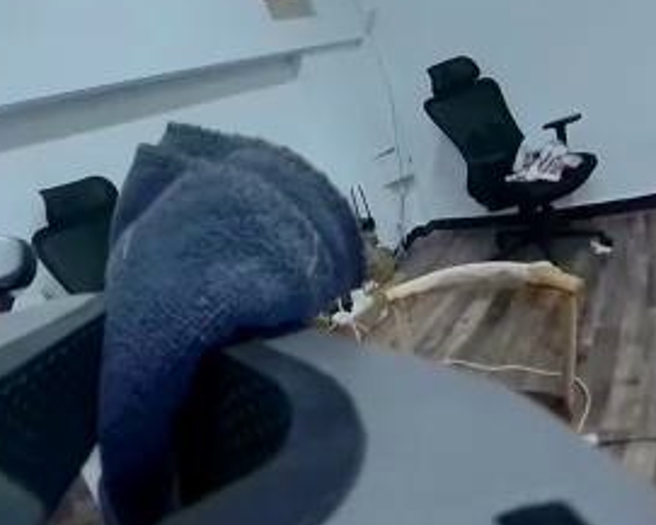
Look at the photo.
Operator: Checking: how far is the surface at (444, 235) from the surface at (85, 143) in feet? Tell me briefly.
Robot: Estimated: 8.0 ft.
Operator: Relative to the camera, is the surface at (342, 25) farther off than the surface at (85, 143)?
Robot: yes
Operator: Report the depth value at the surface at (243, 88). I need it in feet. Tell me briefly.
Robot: Looks like 5.9 ft.
